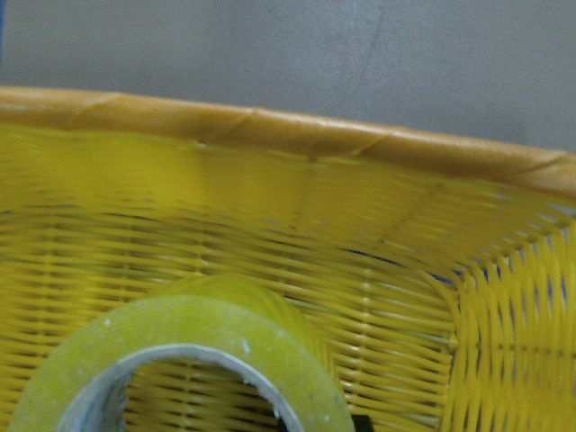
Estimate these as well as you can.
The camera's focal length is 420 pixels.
What's the camera's distance to pixel 342,45? Reply in plain English.
Answer:
About 7.8 inches from the camera.
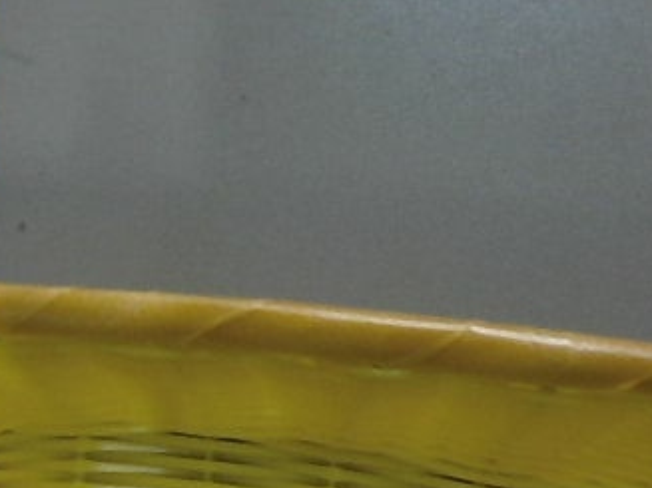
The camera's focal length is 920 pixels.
What's the camera's distance to pixel 36,58? Reply in plain English.
Answer:
About 10.8 inches from the camera.
